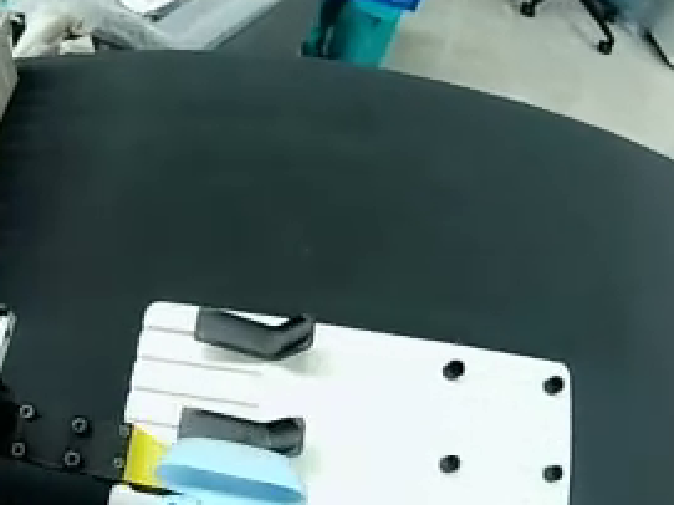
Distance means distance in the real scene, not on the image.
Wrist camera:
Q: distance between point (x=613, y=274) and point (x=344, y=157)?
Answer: ~251 millimeters
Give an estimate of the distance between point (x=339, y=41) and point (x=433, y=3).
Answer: ~813 millimeters
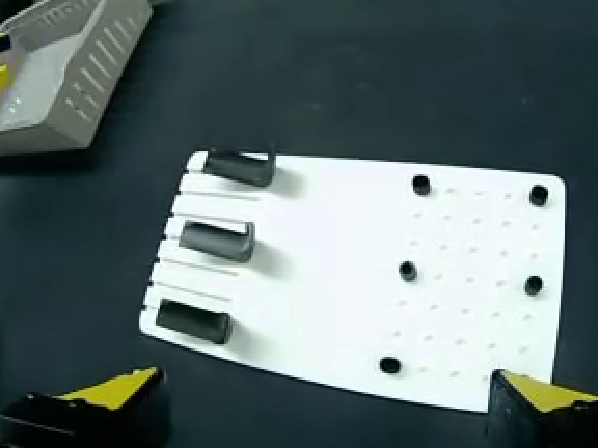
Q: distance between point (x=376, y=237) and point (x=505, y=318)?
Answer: ~101 millimeters
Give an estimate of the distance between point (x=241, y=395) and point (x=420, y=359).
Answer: ~126 millimeters
